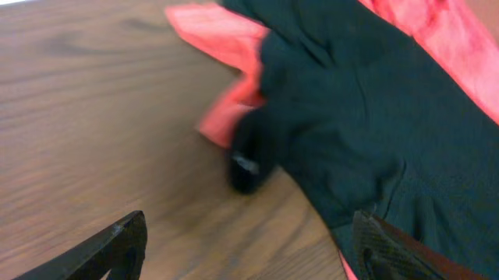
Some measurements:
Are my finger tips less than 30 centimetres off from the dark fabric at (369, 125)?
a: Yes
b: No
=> a
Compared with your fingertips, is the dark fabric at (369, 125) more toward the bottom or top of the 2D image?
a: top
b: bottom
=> a
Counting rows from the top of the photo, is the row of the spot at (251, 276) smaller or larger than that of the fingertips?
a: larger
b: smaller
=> a
